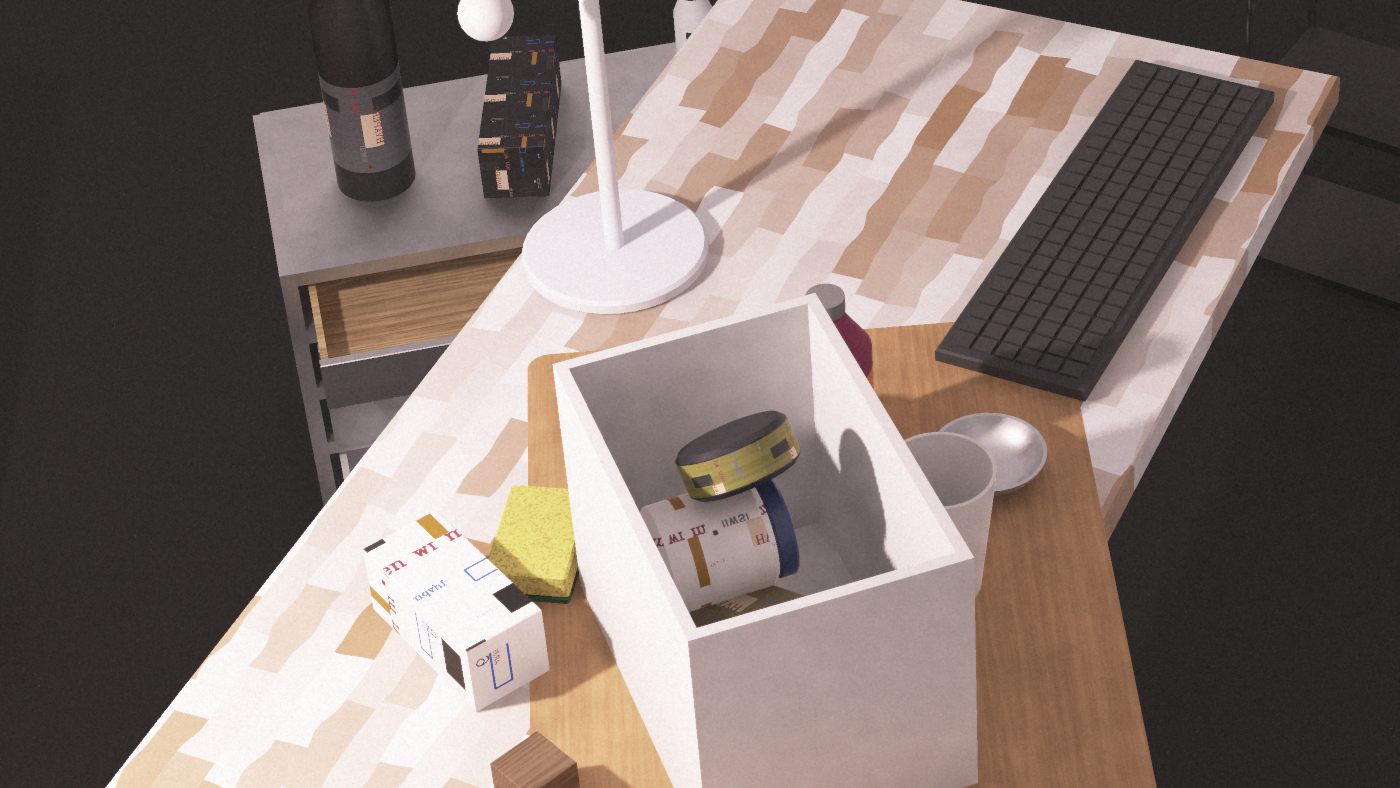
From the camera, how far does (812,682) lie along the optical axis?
219.4 cm

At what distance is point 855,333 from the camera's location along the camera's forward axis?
2486mm

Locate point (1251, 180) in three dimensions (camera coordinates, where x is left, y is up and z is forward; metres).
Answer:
(-0.471, 0.182, 2.811)

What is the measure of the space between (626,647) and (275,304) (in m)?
1.937

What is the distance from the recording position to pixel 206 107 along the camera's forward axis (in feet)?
14.943

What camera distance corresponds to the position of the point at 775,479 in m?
2.479

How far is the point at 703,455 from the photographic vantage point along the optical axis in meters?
2.289

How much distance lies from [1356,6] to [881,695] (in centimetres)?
256.7

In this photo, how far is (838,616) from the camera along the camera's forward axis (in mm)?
2162

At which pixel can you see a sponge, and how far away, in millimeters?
[537,543], 2488 millimeters

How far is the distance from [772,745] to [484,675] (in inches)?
10.40

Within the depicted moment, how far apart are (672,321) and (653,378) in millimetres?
349

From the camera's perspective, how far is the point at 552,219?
2.813 m

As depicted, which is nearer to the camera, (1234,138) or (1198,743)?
(1234,138)

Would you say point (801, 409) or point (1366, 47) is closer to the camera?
point (801, 409)

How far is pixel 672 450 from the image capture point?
2426 millimetres

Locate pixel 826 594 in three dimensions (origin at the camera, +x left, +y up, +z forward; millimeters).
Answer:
(-83, -131, 2154)

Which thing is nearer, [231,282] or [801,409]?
[801,409]

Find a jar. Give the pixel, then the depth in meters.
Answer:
[724, 543], 2.318 meters
